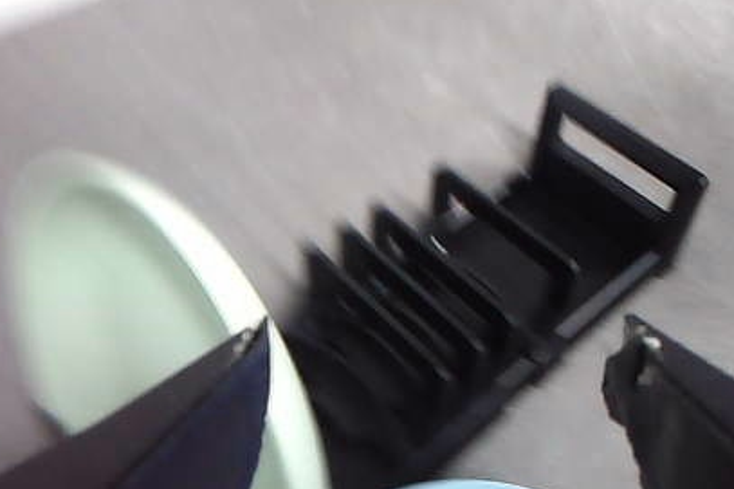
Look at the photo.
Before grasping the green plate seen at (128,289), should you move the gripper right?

No

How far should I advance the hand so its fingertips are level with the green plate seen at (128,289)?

About 19.4 centimeters along the axis.

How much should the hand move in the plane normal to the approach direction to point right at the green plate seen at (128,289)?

You'd move 13.4 centimeters left and 9.3 centimeters down.

